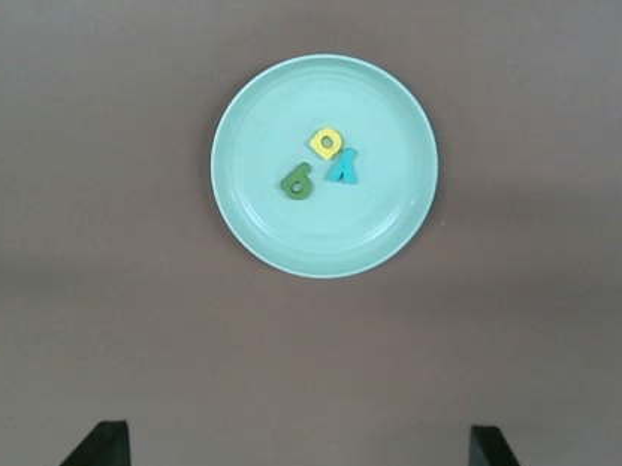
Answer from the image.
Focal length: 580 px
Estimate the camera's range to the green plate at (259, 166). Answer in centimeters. around 52.2 cm
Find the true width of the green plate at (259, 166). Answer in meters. around 0.198 m
